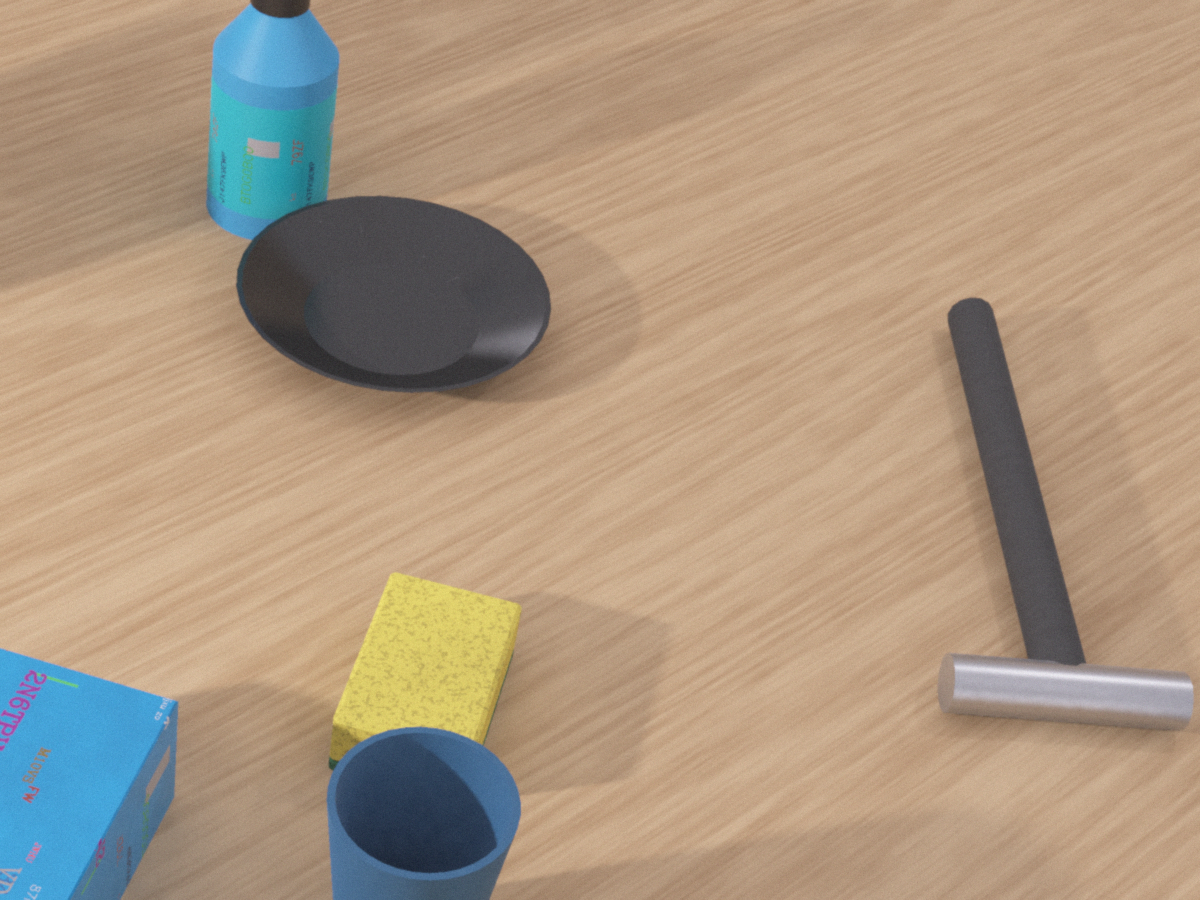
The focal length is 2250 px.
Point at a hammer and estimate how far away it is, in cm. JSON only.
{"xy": [1036, 577], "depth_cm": 104.9}
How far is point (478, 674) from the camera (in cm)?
93.9
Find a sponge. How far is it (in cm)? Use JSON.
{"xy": [427, 664], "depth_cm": 93.8}
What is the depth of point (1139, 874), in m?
0.956
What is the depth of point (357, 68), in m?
1.323
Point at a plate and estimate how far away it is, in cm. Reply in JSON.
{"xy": [393, 294], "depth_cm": 116.4}
